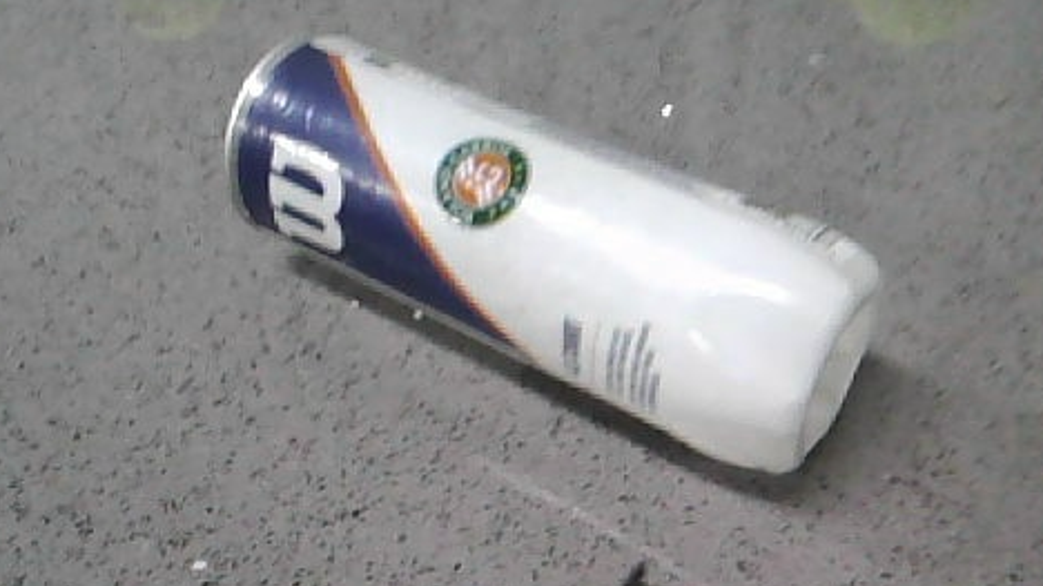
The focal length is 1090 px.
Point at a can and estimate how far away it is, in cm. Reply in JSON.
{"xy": [709, 313], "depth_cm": 30.1}
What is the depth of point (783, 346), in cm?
29.4
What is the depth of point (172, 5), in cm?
51.0
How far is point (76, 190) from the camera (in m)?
0.43
